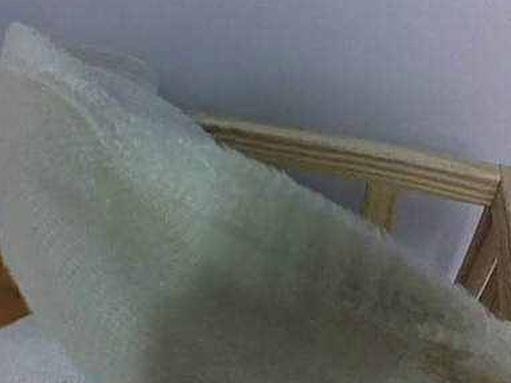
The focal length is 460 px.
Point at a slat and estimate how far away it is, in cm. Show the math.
Position in the image: (381, 196)
Edge pixels: (363, 204), (397, 210)
Size in pixels = √((397 - 363)² + (210 - 204)²) = 35 px
Real size ≈ 2.5 cm
Depth = focal length × real size / size in pixels = 460 × 2.5 / 35 = 32.9 cm
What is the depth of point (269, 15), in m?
0.371
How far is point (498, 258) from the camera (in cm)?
24.3
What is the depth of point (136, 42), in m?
0.417
